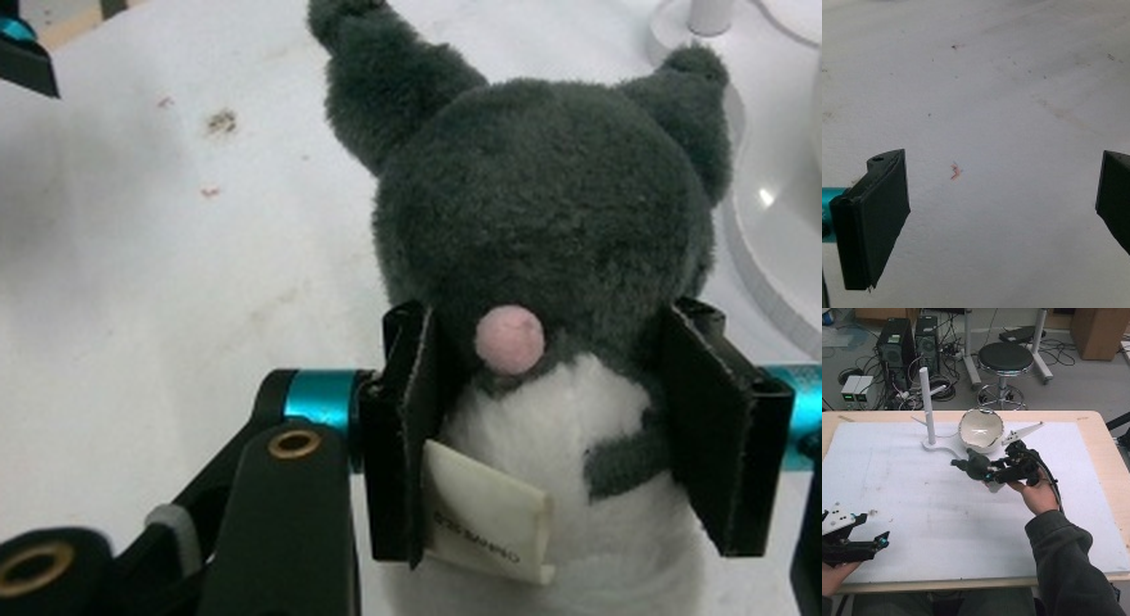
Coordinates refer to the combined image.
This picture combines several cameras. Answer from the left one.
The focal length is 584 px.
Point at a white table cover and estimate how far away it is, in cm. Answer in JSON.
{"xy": [121, 269], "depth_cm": 28.9}
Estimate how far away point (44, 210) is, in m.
0.32
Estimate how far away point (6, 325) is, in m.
0.28
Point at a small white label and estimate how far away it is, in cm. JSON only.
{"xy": [489, 529], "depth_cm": 7.6}
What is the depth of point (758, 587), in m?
0.17
